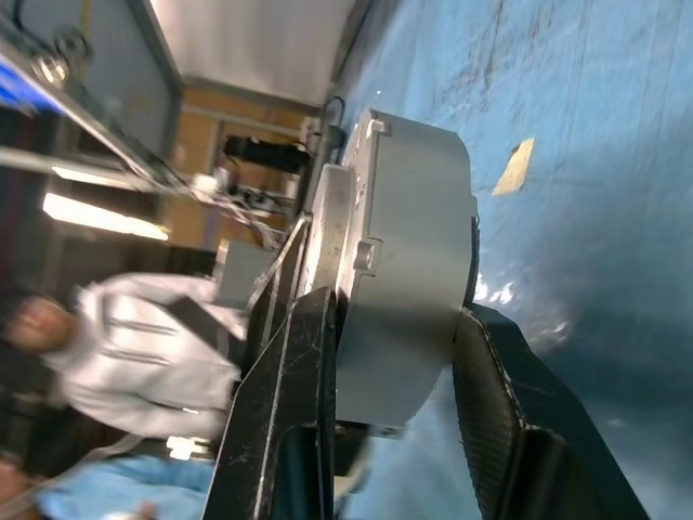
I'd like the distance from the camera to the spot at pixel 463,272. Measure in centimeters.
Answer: 8.8 centimeters
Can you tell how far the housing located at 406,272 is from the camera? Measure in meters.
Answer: 0.086 meters
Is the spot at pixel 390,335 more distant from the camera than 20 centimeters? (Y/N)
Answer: N
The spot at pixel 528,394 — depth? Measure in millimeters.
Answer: 65 millimeters
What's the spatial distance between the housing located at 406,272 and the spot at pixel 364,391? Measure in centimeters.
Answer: 3.0 centimeters
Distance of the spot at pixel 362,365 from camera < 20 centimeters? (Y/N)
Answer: Y
